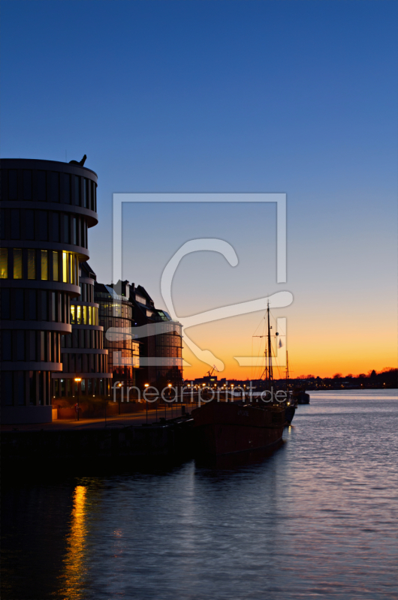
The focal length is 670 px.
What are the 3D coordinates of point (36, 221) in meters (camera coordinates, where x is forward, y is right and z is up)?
(58.38, -14.26, 6.88)

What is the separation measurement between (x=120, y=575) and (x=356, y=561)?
7.84 metres

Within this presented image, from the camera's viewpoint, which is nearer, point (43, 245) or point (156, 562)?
point (156, 562)

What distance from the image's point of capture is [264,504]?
3300cm

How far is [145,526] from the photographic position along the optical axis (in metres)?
27.7

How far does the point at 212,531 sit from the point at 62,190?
4024 cm

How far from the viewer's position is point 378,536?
85.0 feet

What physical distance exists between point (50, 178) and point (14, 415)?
20.9 metres

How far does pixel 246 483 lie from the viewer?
39.5 meters

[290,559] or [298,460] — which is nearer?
[290,559]

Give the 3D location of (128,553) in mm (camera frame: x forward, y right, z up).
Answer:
(23125, -2465, -8830)

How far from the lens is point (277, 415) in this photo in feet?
211

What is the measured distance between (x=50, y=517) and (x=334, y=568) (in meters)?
13.7

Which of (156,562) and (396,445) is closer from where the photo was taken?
(156,562)

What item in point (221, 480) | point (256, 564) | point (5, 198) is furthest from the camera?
point (5, 198)

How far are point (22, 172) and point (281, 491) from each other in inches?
1419

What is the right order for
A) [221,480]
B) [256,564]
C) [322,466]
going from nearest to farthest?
1. [256,564]
2. [221,480]
3. [322,466]

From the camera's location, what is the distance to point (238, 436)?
52844 mm

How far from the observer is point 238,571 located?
20.8m

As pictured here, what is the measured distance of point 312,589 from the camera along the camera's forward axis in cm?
1892

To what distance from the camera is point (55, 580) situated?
1995cm

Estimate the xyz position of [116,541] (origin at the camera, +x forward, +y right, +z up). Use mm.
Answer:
(25031, -3092, -9078)

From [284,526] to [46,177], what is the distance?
40.7 metres
